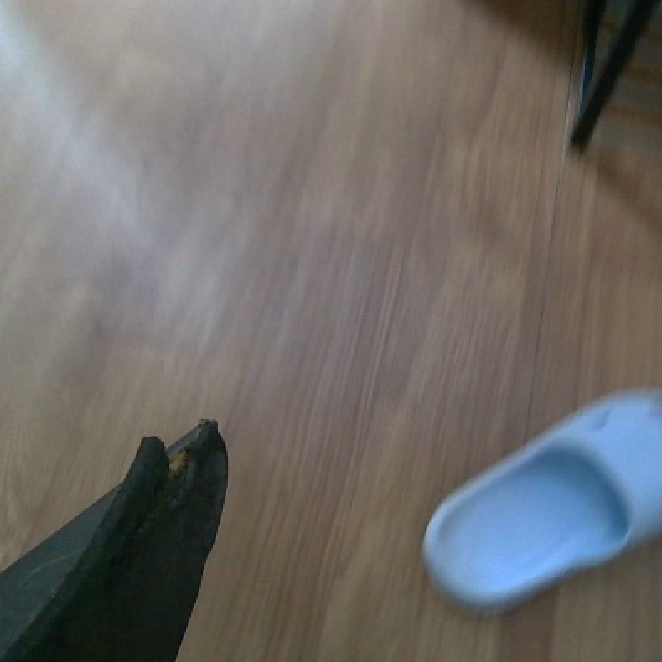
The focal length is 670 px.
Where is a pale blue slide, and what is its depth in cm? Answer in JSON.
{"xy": [620, 471], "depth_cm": 51.0}
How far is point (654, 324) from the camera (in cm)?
60.5
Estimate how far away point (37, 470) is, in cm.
50.9
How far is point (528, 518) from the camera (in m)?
0.51
